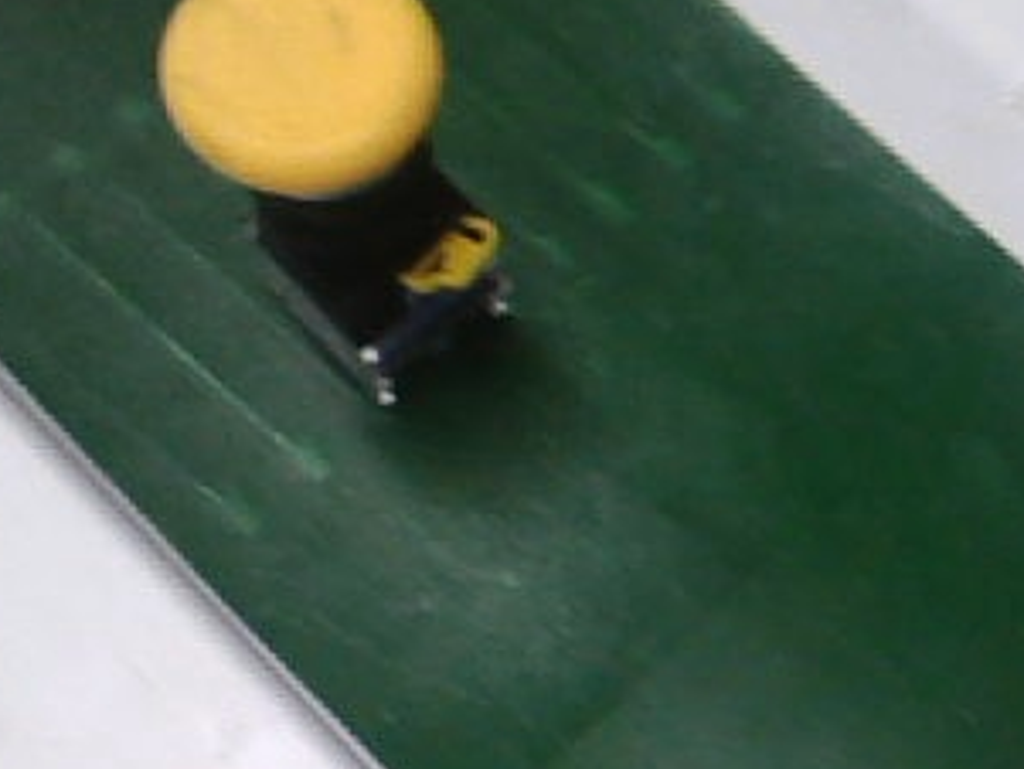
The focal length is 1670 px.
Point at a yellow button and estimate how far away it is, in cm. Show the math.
Position in the image: (297, 56)
Edges: (158, 69), (440, 69)
Size in pixels = 440 − 158 = 282 px
Actual size ≈ 3.8 cm
Depth = focal length × actual size ÷ size in pixels = 1670 × 3.8 ÷ 282 = 22.5 cm
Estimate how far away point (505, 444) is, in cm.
29.0
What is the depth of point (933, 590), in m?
0.28
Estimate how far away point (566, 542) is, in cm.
28.6
